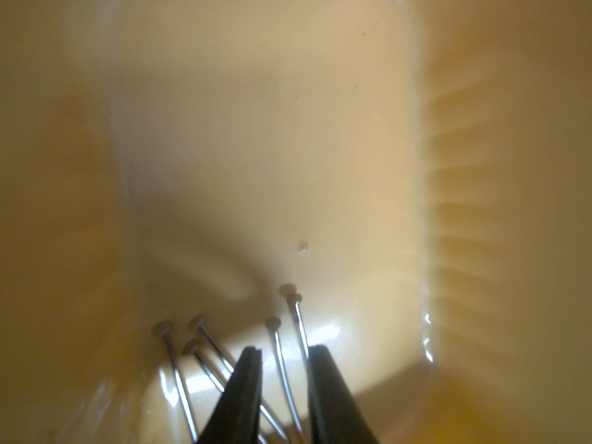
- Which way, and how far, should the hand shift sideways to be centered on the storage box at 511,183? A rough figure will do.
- About 9 cm right.
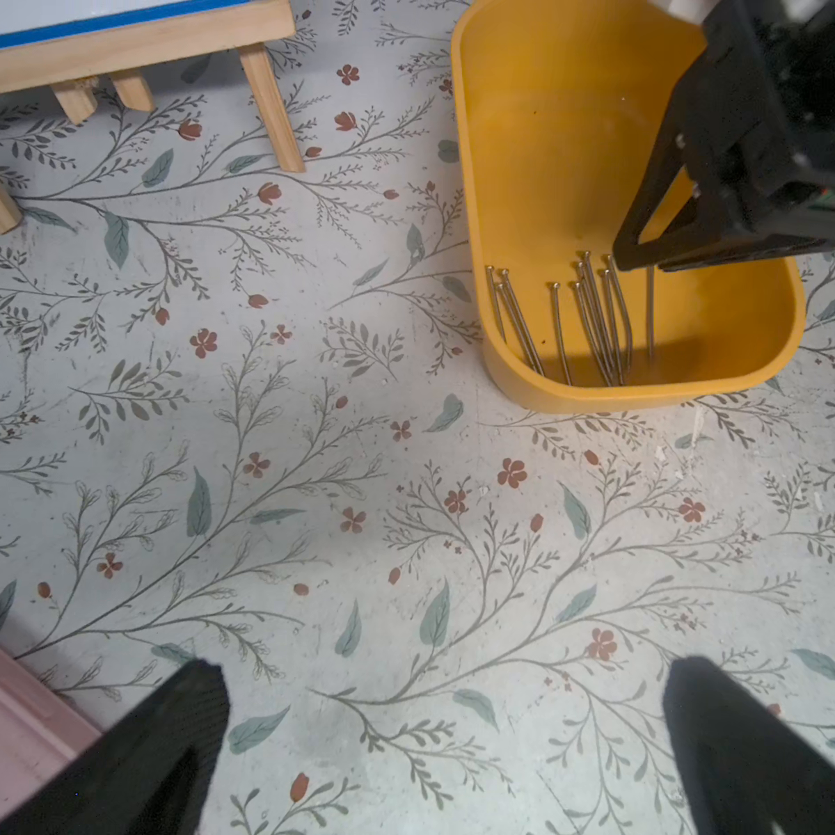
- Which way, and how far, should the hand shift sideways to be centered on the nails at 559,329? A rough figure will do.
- About 7 cm right.
